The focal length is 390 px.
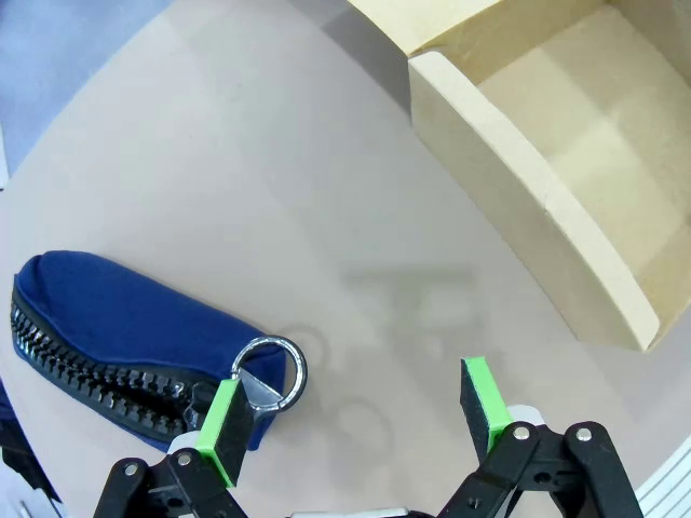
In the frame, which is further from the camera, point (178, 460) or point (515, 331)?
point (515, 331)

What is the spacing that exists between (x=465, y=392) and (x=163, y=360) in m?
0.156

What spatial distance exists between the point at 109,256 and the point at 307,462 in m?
0.228

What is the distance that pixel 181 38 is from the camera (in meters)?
0.306

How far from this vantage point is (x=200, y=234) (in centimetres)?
27.6

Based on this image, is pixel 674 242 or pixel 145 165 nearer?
pixel 674 242

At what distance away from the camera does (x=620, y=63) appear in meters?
0.236

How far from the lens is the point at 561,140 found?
24.1cm

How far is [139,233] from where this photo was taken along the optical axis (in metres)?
0.286

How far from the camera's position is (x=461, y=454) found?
23.1cm

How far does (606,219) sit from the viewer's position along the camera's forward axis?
0.231 metres

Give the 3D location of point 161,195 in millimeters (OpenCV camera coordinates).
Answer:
(-147, -55, 286)

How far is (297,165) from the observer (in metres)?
0.269

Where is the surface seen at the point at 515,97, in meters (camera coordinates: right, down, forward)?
(0.124, -0.122, 0.249)

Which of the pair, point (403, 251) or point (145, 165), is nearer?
point (403, 251)

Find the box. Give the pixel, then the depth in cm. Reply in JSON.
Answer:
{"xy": [539, 185], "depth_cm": 15.8}

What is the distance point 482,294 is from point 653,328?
0.115 m

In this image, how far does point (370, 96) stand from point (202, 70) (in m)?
0.152
